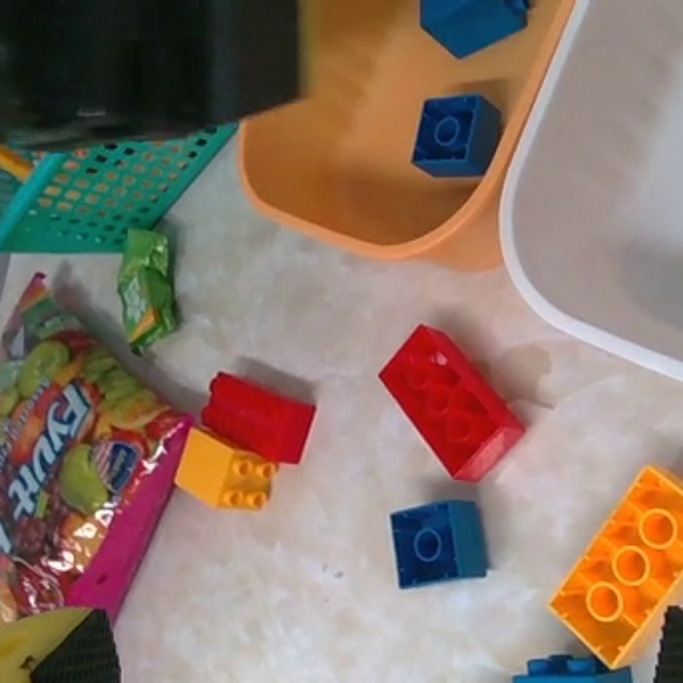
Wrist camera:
distance from camera to the red lego at (453, 407)? Round it.
=> 13 in
Guess how far the orange-yellow lego at (660, 540) is from the lens. Round it.
=> 10 in
